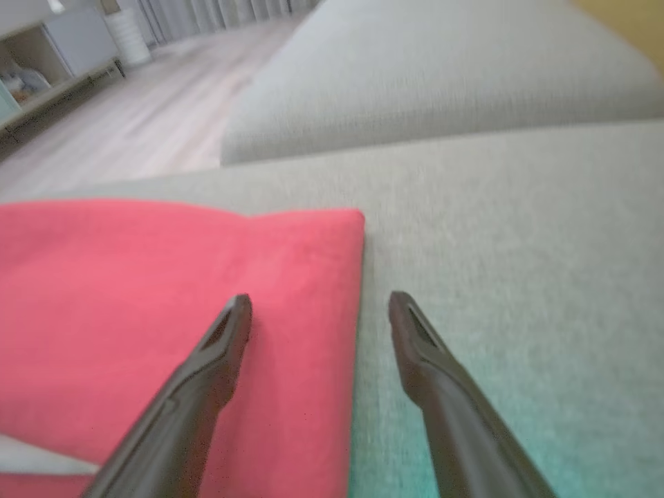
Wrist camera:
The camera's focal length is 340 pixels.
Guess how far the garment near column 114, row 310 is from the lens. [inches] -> Looks like 4.5 inches.
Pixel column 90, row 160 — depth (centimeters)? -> Maybe 141.4 centimeters.
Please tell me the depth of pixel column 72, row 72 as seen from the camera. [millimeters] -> 2073 millimeters or so.
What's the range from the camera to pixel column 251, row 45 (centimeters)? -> The depth is 242.2 centimeters.
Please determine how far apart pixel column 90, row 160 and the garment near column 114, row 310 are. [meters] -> It comes to 1.654 meters.
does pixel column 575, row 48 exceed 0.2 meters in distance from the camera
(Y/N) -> Y
